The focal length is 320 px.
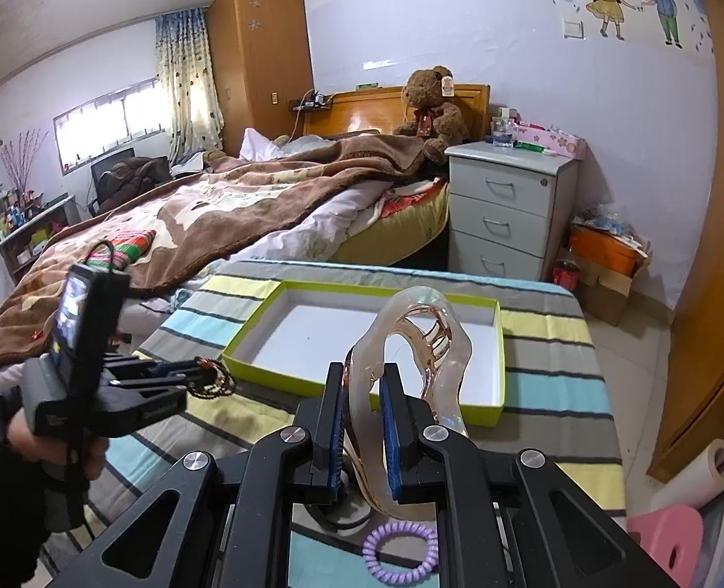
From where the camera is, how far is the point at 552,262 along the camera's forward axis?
101.7cm

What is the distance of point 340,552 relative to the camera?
0.170 m

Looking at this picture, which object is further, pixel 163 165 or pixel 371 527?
pixel 163 165

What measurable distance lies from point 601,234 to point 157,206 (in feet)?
6.677

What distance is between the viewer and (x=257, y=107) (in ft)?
6.129

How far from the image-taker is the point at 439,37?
117.7 cm

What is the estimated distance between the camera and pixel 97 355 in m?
0.141

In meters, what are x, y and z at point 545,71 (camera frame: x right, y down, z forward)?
(0.778, -0.942, 0.914)

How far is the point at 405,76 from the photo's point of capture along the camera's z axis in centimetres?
145.2

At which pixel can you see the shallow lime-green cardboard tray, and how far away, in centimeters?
(280,376), 28.4 centimeters

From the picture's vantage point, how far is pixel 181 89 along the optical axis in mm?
1948

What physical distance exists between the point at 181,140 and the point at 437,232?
2.384 metres

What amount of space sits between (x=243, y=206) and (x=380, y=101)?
1096 millimetres

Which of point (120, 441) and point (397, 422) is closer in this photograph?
point (397, 422)

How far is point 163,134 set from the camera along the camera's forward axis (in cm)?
209.8

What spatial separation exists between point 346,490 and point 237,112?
2.542m

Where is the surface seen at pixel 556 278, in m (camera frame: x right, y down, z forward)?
(0.701, -0.058, 0.986)

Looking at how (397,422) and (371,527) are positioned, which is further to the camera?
(371,527)
